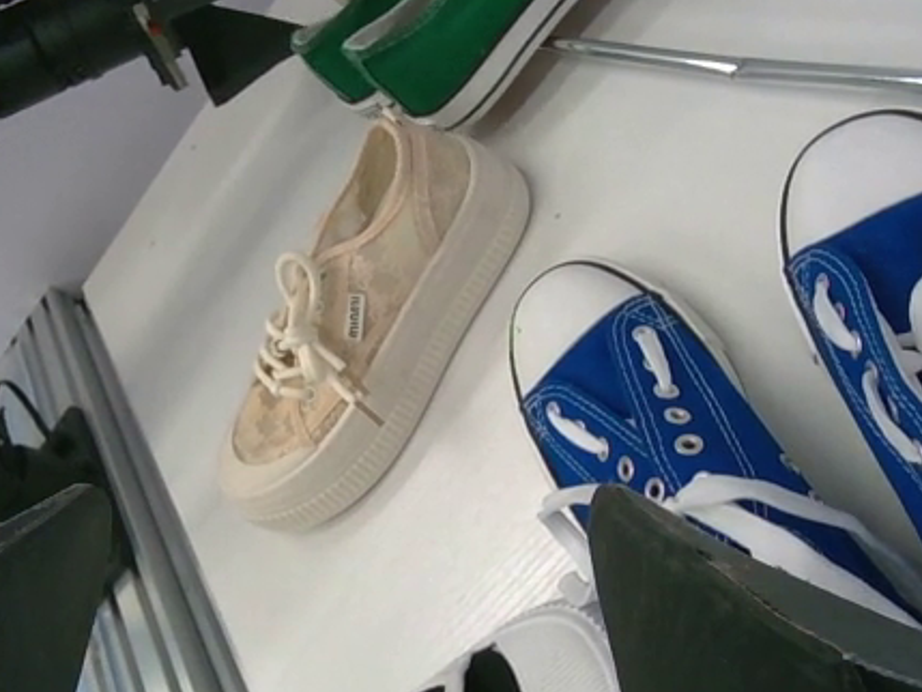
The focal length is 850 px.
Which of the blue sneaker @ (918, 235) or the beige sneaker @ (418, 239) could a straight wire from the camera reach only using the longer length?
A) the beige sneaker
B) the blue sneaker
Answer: A)
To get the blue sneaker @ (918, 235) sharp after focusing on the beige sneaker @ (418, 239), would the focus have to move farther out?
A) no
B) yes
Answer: A)
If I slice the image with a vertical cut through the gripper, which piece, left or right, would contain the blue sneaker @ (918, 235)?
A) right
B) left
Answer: A)
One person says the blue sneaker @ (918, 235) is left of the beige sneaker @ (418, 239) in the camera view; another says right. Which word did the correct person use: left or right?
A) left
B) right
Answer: B)
